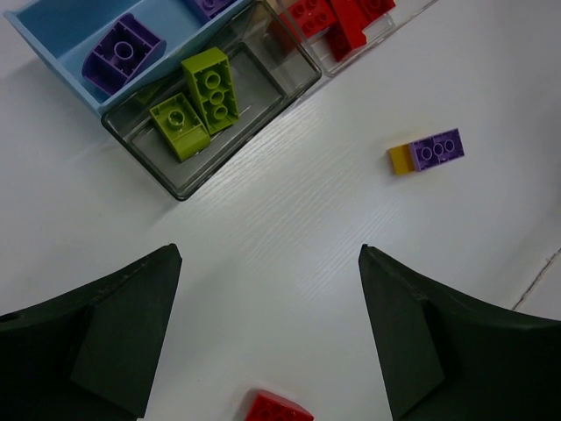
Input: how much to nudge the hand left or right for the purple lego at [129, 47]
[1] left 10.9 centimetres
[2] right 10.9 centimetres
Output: [1]
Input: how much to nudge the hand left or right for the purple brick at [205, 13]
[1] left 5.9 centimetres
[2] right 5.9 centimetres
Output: [1]
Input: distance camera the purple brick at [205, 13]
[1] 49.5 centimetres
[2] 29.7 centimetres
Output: [2]
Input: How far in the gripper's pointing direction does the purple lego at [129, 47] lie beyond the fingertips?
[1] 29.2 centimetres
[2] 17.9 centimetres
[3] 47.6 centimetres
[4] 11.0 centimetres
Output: [2]
